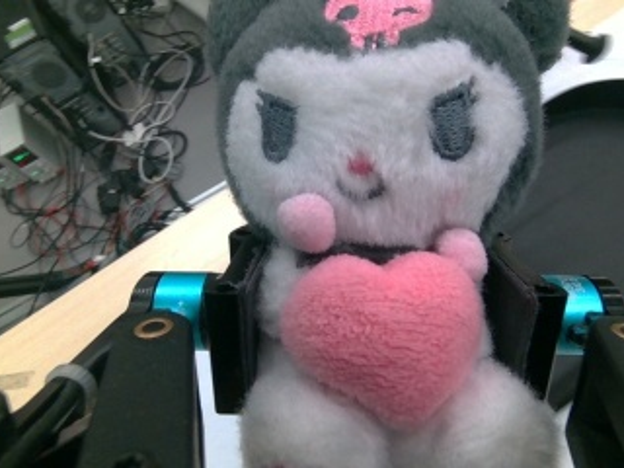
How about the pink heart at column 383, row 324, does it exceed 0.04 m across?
no
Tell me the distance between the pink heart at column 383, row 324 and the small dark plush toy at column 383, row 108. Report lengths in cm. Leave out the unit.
2.9
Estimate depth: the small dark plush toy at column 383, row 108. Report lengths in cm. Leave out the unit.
5.8
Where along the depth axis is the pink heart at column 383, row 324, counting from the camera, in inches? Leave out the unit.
2.0
